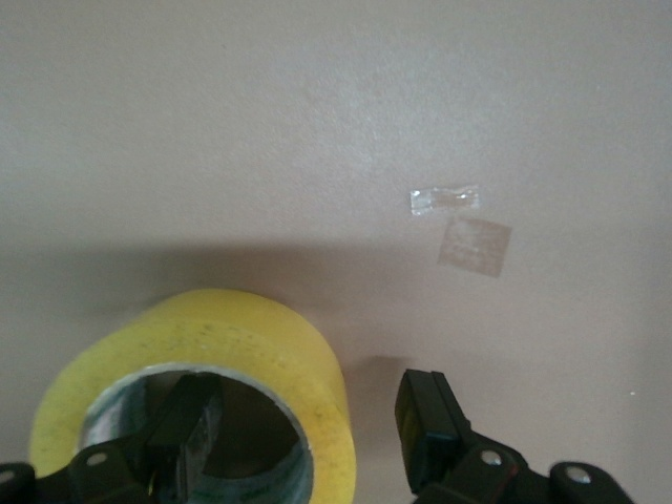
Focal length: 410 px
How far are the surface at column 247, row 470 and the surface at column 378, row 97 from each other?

about 7.0 inches

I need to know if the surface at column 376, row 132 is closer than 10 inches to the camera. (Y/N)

Y

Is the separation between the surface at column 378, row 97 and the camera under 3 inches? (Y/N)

N

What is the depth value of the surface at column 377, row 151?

about 6.8 inches

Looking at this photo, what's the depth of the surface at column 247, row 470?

about 7.3 inches

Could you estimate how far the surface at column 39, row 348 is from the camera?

about 6.9 inches

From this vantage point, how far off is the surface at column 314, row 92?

about 6.6 inches

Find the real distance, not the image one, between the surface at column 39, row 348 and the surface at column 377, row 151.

about 6.7 inches

